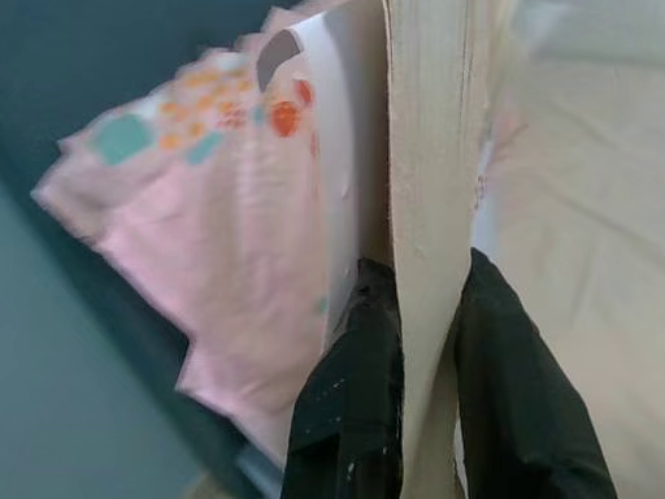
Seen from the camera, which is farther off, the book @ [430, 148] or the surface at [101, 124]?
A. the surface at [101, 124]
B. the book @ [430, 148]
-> A.
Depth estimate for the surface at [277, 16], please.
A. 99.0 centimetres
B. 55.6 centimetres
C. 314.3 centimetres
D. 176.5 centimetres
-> B.
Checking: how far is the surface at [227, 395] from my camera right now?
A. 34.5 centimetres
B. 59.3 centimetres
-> B.
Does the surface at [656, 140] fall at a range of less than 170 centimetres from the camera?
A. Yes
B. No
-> A.
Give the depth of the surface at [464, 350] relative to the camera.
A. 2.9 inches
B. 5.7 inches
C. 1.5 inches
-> A.
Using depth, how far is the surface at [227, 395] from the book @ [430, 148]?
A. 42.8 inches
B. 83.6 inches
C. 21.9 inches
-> C.
